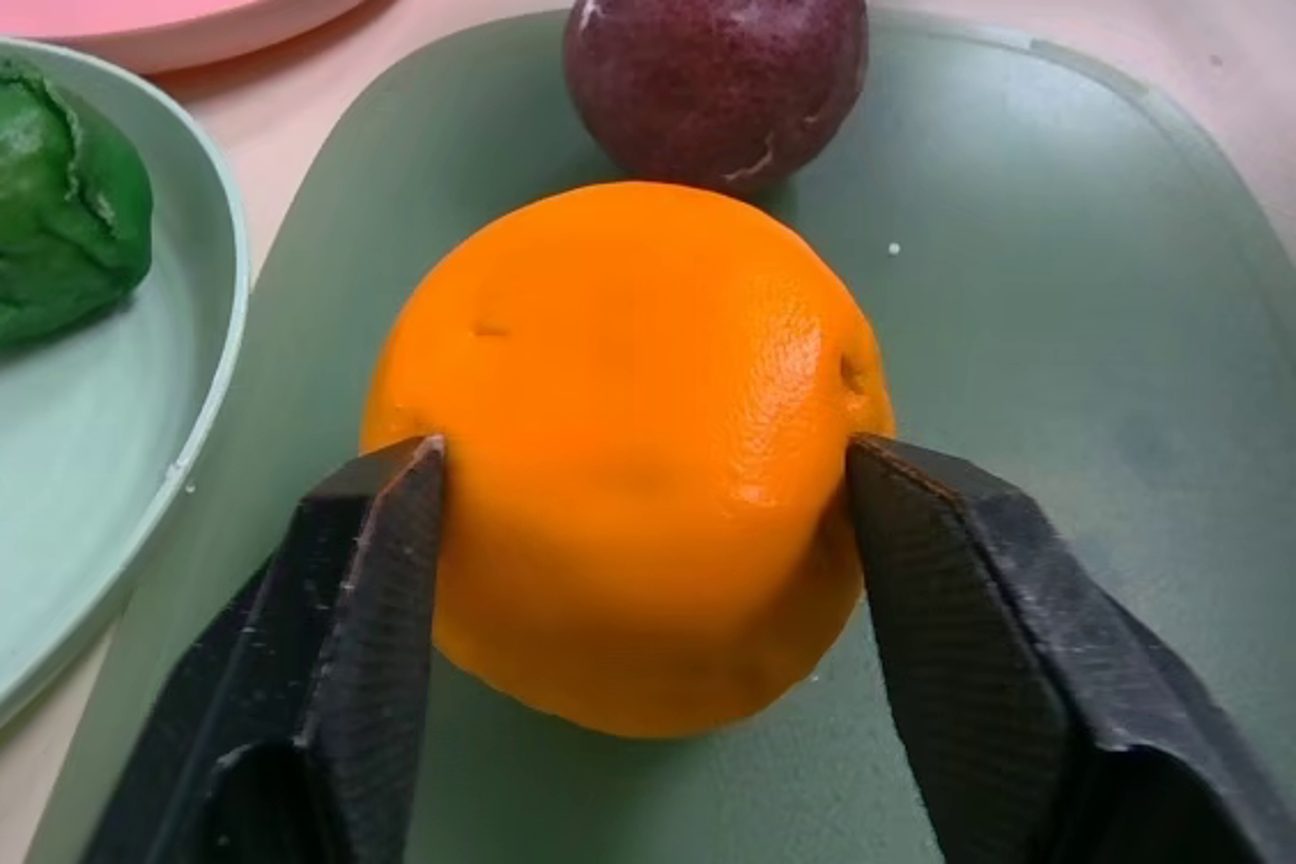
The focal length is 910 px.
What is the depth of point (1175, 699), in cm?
6.1
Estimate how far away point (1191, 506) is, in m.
0.155
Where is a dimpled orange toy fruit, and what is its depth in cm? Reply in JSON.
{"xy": [630, 442], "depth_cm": 9.6}
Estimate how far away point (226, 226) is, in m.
0.182
